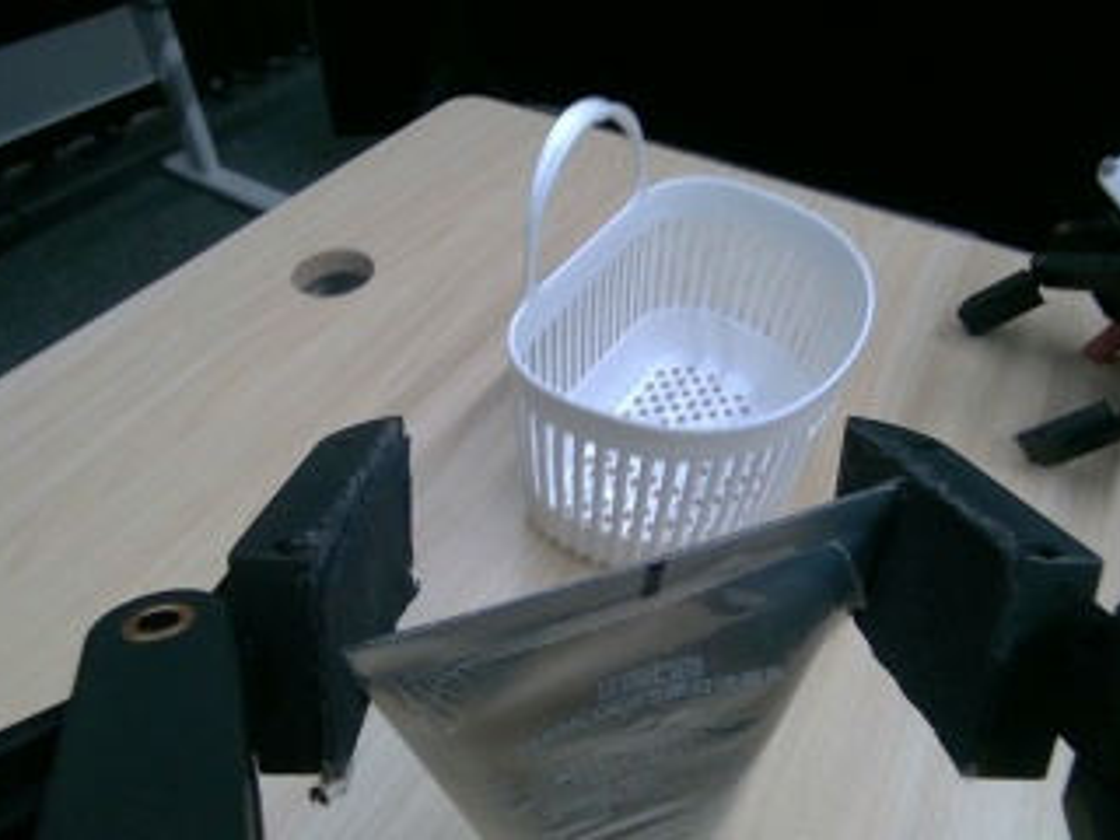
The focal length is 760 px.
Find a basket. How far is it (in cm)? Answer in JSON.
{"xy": [687, 334], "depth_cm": 40.0}
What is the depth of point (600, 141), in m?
0.577
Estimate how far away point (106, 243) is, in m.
1.594
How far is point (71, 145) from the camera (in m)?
1.831
